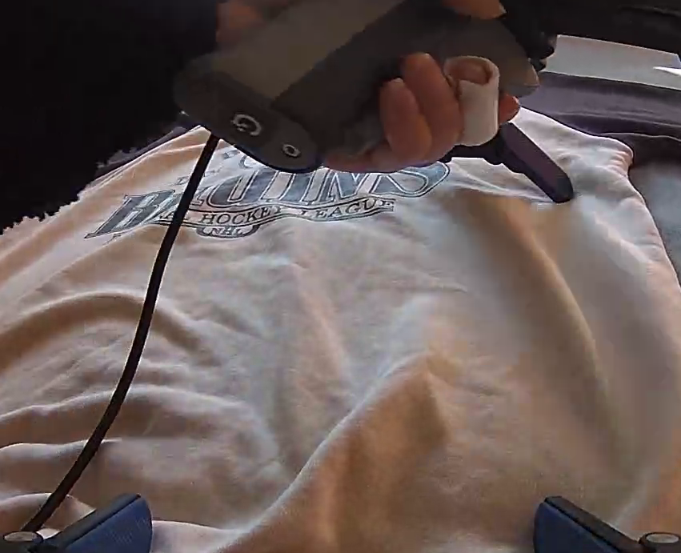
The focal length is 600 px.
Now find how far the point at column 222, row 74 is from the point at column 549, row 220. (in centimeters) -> Roughly 16.5 cm.
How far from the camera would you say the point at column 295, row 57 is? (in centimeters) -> The camera is 16.1 cm from the point at column 295, row 57.
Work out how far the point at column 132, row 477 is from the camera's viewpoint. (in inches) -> The camera is 6.8 in from the point at column 132, row 477.
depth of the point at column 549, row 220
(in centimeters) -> Depth: 25.7 cm.
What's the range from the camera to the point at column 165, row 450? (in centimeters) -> About 18.1 cm from the camera.
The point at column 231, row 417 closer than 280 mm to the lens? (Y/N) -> Y
